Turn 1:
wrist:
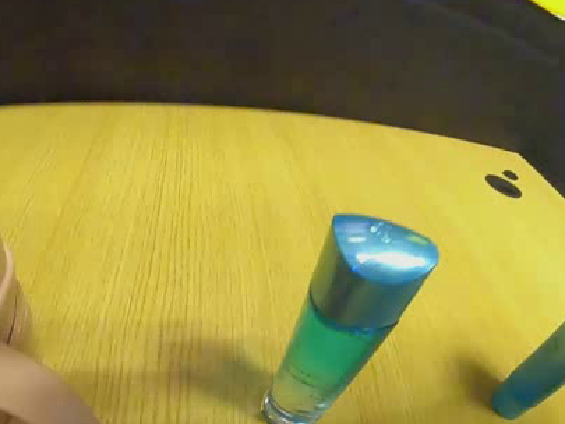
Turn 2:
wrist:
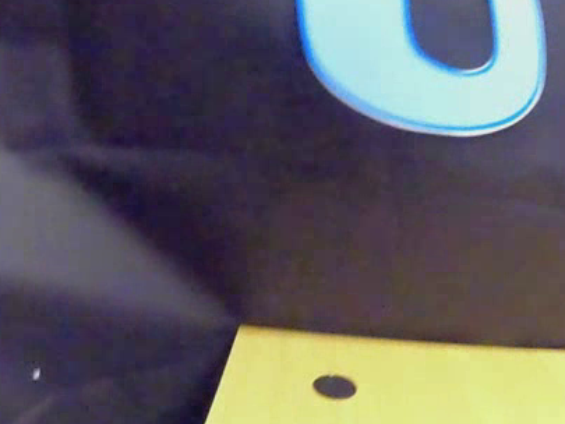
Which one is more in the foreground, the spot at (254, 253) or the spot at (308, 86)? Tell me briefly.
the spot at (308, 86)
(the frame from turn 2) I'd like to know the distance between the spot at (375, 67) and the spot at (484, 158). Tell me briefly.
Estimated: 15.9 centimetres.
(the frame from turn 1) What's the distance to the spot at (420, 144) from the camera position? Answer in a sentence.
I'd say 60.5 centimetres.
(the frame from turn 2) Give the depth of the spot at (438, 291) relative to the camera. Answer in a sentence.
That's 53.5 centimetres.
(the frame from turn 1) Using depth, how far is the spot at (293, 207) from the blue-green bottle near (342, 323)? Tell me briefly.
~25.0 centimetres
